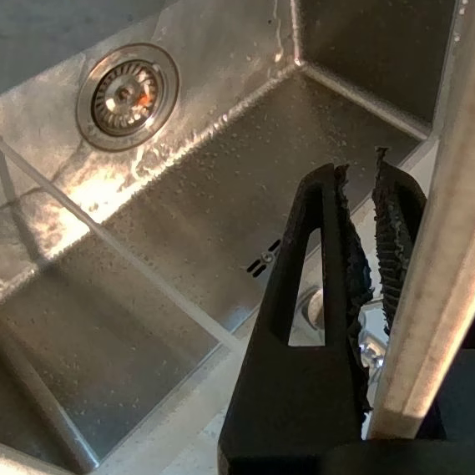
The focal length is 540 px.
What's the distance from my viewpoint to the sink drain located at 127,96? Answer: about 53.0 cm
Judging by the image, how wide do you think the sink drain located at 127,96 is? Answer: about 11.2 cm
